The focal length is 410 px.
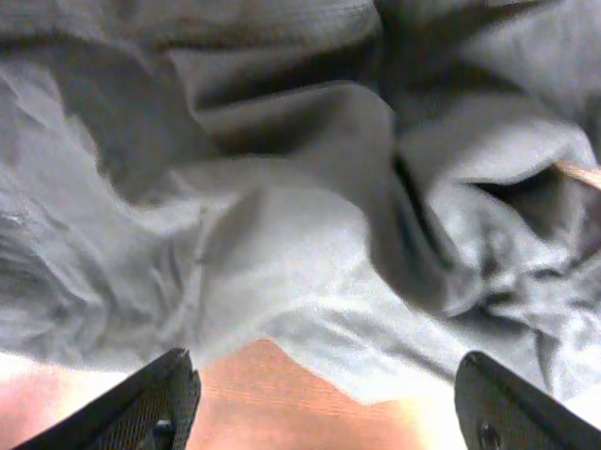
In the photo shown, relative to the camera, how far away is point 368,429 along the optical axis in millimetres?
267

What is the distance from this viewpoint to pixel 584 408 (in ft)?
0.760

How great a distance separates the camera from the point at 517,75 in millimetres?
164

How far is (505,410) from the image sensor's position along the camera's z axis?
69 mm

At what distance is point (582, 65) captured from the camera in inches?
6.29

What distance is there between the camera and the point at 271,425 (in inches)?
11.10

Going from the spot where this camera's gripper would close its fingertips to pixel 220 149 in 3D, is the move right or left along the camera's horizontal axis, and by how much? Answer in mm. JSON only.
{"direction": "left", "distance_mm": 44}

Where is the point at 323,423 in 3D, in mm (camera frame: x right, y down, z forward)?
(16, 134, 272)

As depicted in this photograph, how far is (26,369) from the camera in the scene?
308 mm

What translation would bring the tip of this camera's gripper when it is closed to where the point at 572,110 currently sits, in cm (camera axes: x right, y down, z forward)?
(11.0, -8.3, 6.9)

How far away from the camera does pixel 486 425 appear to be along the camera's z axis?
7.8cm

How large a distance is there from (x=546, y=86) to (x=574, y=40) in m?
0.020

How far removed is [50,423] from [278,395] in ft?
0.621

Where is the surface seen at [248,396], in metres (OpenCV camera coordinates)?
(-0.035, 0.117, 0.277)

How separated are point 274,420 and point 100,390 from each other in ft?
0.422

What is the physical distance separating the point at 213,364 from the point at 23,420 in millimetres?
178

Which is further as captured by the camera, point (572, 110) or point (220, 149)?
point (220, 149)

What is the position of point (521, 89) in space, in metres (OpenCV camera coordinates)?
(0.093, -0.057, 0.164)

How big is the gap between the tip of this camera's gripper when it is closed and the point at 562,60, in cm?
16.0

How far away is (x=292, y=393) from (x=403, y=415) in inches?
2.90

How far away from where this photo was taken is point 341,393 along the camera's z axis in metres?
0.260

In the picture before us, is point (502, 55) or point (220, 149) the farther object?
point (220, 149)
